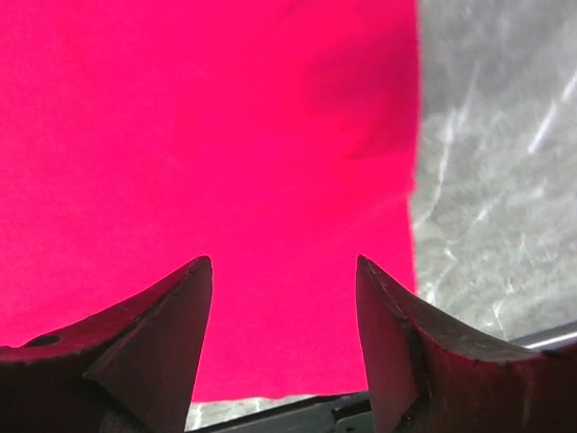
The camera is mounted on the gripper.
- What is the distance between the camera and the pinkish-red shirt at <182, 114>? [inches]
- Around 7.7 inches.
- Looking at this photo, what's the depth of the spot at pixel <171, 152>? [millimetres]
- Around 206 millimetres.
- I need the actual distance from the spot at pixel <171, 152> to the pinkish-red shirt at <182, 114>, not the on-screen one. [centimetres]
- Around 2.1 centimetres.
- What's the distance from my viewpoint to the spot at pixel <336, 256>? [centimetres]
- Around 23.9 centimetres.
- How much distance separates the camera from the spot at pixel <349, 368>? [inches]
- Around 11.4 inches.
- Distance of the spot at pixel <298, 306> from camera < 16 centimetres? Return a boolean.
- False
